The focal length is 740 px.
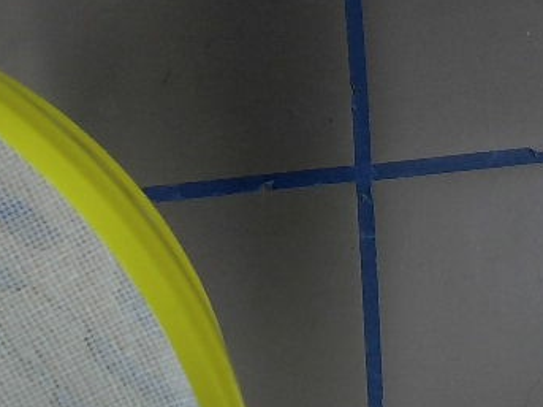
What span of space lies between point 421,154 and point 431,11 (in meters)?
0.082

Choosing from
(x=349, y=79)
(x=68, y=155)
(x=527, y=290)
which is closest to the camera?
(x=68, y=155)

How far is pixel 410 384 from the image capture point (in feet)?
1.550

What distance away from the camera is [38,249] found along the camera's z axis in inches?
5.93

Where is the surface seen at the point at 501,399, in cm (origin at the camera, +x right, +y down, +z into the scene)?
(14.6, 12.6, 48.2)

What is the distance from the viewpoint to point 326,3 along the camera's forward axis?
17.30 inches

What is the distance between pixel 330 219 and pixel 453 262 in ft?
0.269

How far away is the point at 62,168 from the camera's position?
11.9 centimetres

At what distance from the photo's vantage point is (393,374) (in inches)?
18.50

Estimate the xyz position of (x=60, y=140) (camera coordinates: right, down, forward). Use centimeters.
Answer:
(-3.5, -1.1, 12.1)

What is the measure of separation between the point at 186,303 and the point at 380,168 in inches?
13.41

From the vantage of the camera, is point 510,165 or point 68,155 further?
point 510,165

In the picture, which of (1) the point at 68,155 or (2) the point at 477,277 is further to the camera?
(2) the point at 477,277

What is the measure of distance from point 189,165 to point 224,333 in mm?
106

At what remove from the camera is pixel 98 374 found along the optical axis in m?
0.154

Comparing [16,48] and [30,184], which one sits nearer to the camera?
[30,184]

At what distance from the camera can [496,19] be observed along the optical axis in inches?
17.93

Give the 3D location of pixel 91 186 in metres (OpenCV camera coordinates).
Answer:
(-0.030, -0.003, 0.120)

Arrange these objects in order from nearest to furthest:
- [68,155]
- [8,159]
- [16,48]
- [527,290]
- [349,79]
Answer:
[68,155], [8,159], [16,48], [349,79], [527,290]

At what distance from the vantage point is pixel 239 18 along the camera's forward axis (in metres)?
0.433

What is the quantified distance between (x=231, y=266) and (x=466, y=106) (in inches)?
6.62

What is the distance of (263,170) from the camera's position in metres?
0.444

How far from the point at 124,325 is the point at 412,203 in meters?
0.330
